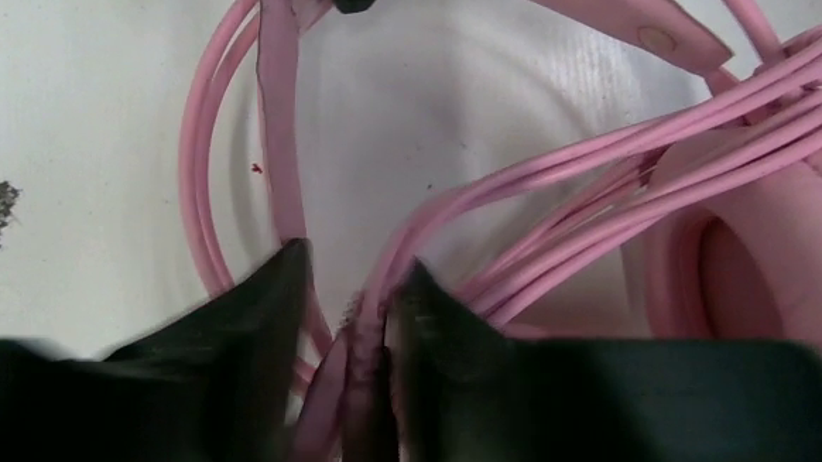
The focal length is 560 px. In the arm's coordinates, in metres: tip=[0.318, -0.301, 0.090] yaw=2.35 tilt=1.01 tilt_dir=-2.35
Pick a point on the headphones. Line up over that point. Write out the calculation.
Headphones: at (713, 181)
Where the gripper would land: (361, 262)
Error right in the picture ≈ 0.093 m
Error up in the picture ≈ 0.019 m
Picture right, in the arm's axes = (cos(yaw), sin(yaw)) = (cos(2.35), sin(2.35)) = (-0.703, 0.711)
Picture up, in the arm's axes = (-sin(yaw), cos(yaw)) = (-0.711, -0.703)
Move = error right · picture right + error up · picture up = 0.093 · (-0.703, 0.711) + 0.019 · (-0.711, -0.703) = (-0.079, 0.053) m
Target = tip + move = (0.318, -0.301) + (-0.079, 0.053) = (0.239, -0.248) m
Length of the move = √((-0.079)² + 0.053²) = 0.095 m
Lined up to begin with (within 0.02 m)? 0.095 ≥ 0.02, so no
